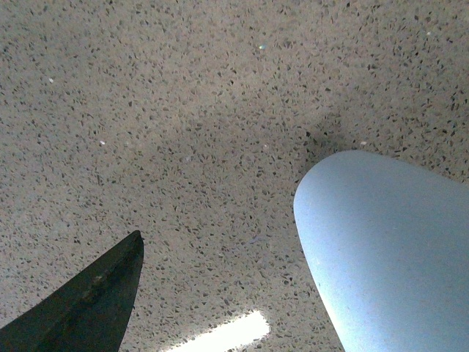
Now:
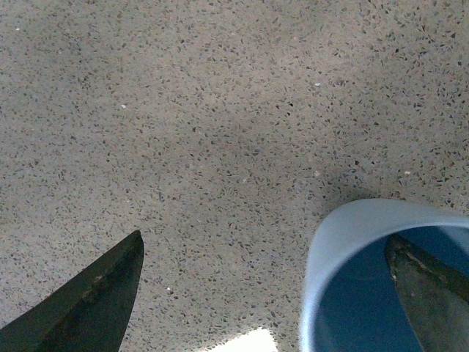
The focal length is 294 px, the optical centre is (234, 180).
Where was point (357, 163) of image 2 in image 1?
[308, 134]
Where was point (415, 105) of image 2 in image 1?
[370, 67]
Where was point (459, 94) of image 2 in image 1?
[417, 53]
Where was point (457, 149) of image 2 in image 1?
[415, 115]
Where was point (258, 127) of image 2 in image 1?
[200, 99]
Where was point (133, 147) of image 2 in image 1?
[66, 127]
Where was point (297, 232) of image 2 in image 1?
[247, 213]
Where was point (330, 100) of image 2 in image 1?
[277, 65]
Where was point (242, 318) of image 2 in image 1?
[193, 308]
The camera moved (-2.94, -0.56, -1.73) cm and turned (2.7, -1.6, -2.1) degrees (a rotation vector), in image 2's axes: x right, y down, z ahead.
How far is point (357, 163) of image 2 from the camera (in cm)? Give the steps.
Match in image 1: (308, 134)
Lens distortion: small
With the camera's turn undone = (308, 134) rotated by (-2.7, 1.6, 2.1) degrees = (318, 151)
Parallax in x = 318 - 357 = -39 px
Pixels from centre = 318 - 234 = 84 px
Depth = (focal length * move right - pixels from centre * move ahead) / parallax = (294 * (-2.94) - 84 * (-1.73)) / (-39) = (-864.36 - (-145.32)) / (-39) = -719.04 / (-39) = 18.4 cm
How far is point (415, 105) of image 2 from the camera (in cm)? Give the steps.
Match in image 1: (370, 67)
Lens distortion: small
With the camera's turn undone = (370, 67) rotated by (-2.7, 1.6, 2.1) degrees = (382, 86)
Parallax in x = 382 - 415 = -33 px
Pixels from centre = 382 - 234 = 148 px
Depth = (focal length * move right - pixels from centre * move ahead) / parallax = (294 * (-2.94) - 148 * (-1.73)) / (-33) = (-864.36 - (-256.04)) / (-33) = -608.32 / (-33) = 18.4 cm
